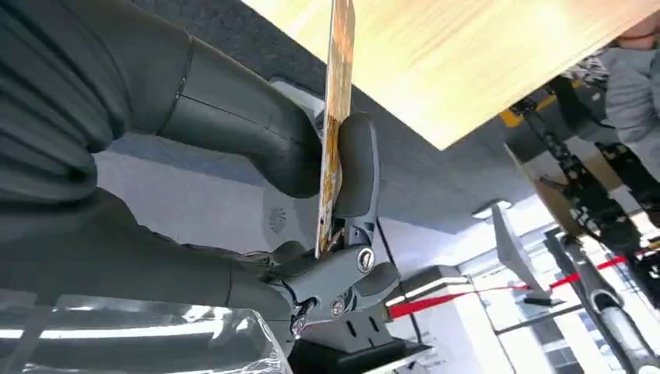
depth from camera for the surface at column 568, row 19
Reply in plain English.

It's roughly 1.3 ft from the lens.

If I drew a straight line from the surface at column 450, row 153 to the surface at column 386, row 17, how long would it be? Reply in plain English.

They're about 7.2 ft apart.

When you look at this photo, can you tell me which of the two, the surface at column 163, row 157 or the surface at column 450, row 153, is positioned farther away from the camera that took it? Reply in plain English.

The surface at column 450, row 153 lies farther out.

i need the depth for the surface at column 386, row 17
Reply in plain English.

Roughly 1.0 ft.

Distance of the surface at column 240, row 194 relative to the surface at column 568, row 19? Reply in plain English.

About 5.9 ft.

Guess how far the surface at column 240, row 194 is from the lens. Reply in plain English.

About 6.5 ft.

depth from camera for the surface at column 640, row 241
Reply in plain English.

Looks like 4.7 ft.

depth from camera for the surface at column 412, row 143
Reply in plain English.

I'd estimate 6.8 ft.

